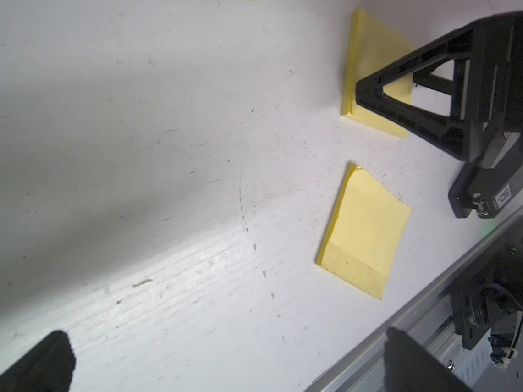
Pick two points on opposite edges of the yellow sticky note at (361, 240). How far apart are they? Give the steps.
Real span ≈ 7.8 cm
Opposite edges: (347, 282), (381, 184)
Span in the image = sqrt((381 - 347)^2 + (282 - 184)^2) = 104 px
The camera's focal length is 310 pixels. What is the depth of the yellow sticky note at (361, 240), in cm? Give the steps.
Depth = focal length * real span / span in the image = 310 * 7.8 / 104 = 23.2 cm
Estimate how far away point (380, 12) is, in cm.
25.3
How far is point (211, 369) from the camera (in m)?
0.181
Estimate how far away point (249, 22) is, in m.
0.190
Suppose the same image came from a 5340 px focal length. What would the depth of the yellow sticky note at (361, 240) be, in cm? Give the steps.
Depth = focal length * real span / span in the image = 5340 * 7.8 / 104 = 400.5 cm
